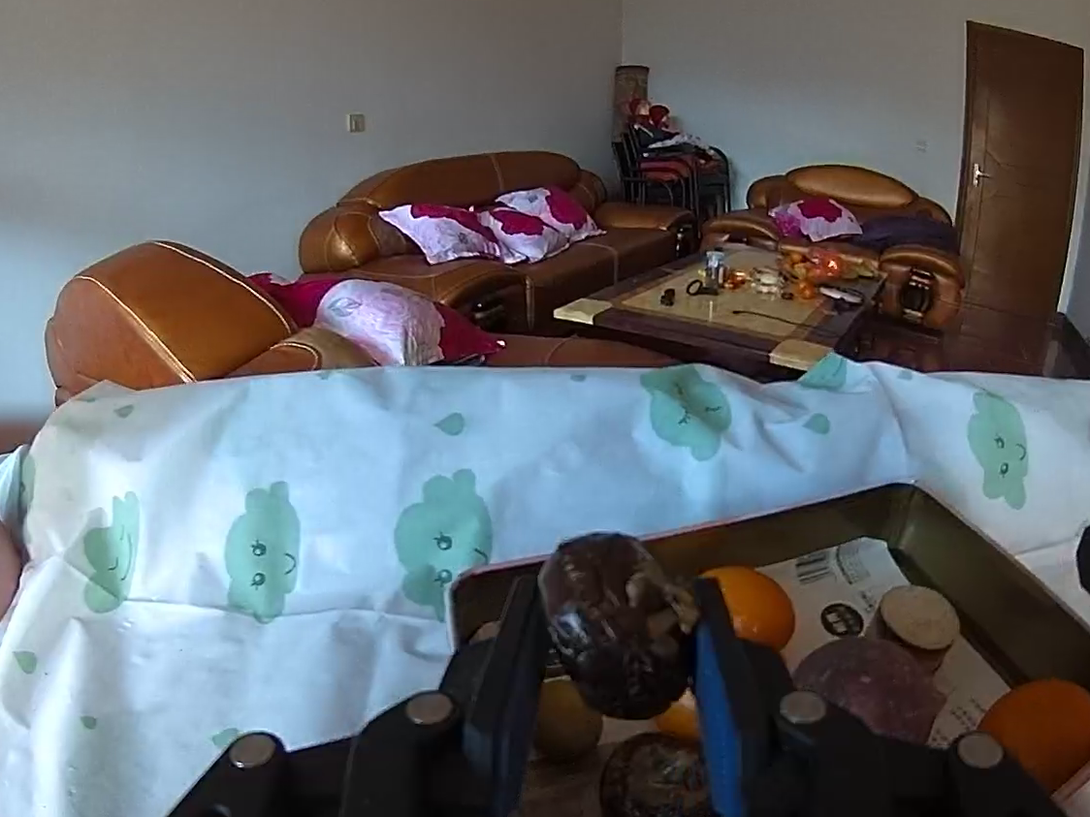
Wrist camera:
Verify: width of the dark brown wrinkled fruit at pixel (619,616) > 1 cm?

yes

